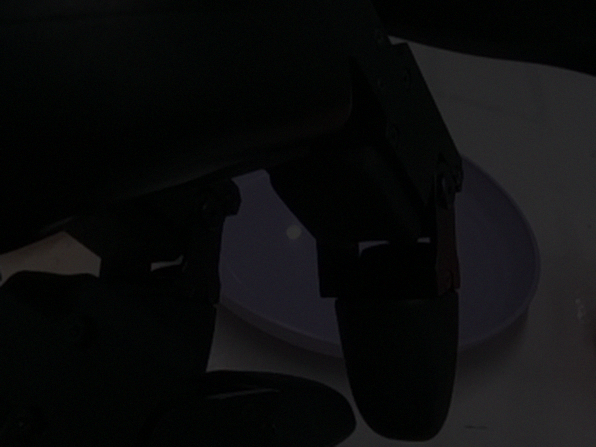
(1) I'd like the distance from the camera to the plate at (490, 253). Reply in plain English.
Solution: Looks like 365 mm.
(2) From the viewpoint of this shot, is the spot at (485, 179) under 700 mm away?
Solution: yes
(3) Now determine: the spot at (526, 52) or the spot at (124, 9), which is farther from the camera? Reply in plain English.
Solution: the spot at (526, 52)
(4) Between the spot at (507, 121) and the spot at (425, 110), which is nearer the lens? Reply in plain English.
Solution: It's the spot at (425, 110).
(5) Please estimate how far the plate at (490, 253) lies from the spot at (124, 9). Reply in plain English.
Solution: It comes to 323 mm.
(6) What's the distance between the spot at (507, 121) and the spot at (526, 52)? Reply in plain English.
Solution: It's about 521 mm.
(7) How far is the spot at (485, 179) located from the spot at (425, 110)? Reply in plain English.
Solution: They're about 280 mm apart.
